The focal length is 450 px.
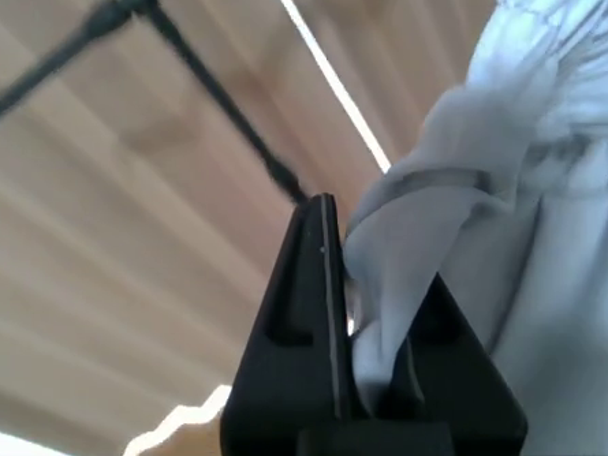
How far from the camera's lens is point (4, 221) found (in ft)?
3.109

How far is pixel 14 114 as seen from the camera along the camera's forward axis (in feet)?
2.662

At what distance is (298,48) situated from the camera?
0.825 m

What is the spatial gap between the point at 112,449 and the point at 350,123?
1.499 meters

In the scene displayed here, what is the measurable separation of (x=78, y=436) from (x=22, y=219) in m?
0.991

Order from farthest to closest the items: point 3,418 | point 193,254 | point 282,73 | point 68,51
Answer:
point 3,418, point 193,254, point 282,73, point 68,51

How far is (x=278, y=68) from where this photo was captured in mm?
855

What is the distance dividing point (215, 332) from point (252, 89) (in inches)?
29.18

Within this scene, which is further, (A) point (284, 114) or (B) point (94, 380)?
(B) point (94, 380)

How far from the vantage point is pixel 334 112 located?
920mm

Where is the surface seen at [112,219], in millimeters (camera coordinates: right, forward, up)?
(-421, 998, 20)

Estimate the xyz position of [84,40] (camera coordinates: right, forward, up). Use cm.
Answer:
(-28.2, 58.0, 24.2)

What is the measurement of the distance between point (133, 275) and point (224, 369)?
1.673ft

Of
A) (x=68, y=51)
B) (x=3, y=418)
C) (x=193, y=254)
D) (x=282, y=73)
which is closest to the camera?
(x=68, y=51)

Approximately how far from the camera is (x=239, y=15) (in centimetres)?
78.6

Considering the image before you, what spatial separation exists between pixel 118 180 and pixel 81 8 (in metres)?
0.345

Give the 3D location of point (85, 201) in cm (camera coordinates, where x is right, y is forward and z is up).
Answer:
(-46.2, 95.6, 5.7)

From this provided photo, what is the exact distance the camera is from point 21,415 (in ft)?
4.680

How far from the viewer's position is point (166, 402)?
1519 mm

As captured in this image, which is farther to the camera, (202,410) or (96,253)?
(202,410)

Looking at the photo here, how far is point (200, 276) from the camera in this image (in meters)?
1.174

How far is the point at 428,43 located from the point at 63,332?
113.0cm

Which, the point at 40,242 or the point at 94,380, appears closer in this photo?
the point at 40,242
